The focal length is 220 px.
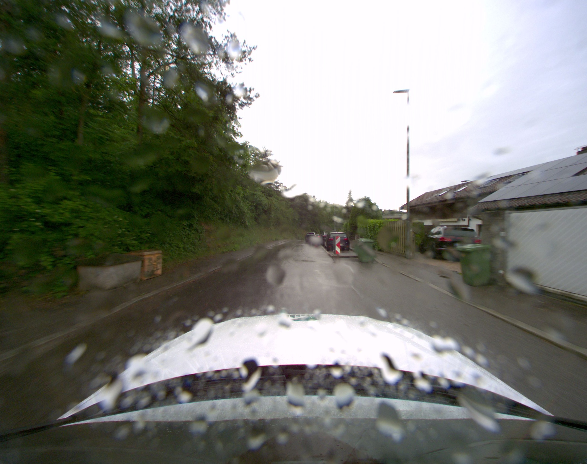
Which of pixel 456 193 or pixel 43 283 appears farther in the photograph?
pixel 456 193

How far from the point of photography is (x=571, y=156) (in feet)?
43.0

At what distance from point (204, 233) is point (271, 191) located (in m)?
30.5

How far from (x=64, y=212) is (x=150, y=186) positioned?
322 centimetres

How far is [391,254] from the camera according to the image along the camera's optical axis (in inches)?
476

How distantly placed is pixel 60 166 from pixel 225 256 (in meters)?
7.59

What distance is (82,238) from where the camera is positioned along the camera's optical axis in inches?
233

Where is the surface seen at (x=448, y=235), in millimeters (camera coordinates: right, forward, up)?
(7107, 10340, -217)

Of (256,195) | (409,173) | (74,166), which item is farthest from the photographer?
(256,195)

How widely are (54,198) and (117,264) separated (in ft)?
6.99

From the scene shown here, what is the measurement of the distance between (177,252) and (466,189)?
22.2 metres

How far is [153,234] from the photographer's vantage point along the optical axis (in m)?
8.59

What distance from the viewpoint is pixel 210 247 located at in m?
13.3

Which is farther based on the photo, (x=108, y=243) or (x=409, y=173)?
(x=409, y=173)

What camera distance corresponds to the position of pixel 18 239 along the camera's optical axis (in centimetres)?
496

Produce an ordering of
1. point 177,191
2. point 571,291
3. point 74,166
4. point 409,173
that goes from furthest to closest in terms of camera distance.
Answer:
point 177,191 > point 409,173 > point 74,166 > point 571,291

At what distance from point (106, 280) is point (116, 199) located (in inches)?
133

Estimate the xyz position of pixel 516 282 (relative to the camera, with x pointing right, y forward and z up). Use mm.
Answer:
(5393, 5412, -1270)

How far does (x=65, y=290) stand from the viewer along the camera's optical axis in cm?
511

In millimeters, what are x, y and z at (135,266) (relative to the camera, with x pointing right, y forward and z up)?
(-4508, 6099, -981)

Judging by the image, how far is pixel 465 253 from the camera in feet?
19.3

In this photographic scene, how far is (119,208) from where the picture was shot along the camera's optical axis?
7497 mm

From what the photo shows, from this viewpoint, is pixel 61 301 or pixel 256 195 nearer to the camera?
pixel 61 301
